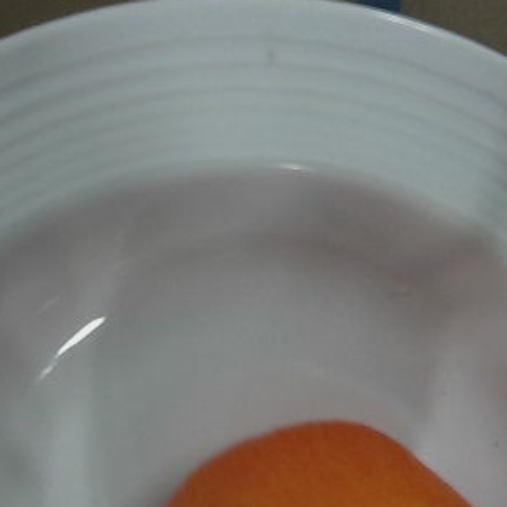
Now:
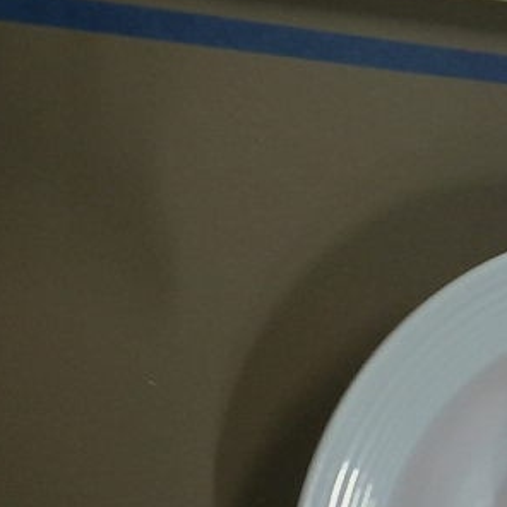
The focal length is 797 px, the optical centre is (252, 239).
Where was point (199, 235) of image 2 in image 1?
out of view
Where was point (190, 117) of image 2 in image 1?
out of view
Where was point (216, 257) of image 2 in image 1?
out of view
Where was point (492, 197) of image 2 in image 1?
out of view
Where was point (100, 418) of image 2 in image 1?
out of view
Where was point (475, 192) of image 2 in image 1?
out of view
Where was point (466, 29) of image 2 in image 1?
out of view
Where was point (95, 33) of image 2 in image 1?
out of view
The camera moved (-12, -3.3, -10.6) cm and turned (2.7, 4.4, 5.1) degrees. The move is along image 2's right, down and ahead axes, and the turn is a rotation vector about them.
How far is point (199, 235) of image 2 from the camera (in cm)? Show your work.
Same point in image 1: out of view, so can't triangulate
Estimated depth ~ 26.0 cm
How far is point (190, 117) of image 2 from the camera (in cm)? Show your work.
Same point in image 1: out of view, so can't triangulate
Estimated depth ~ 25.9 cm
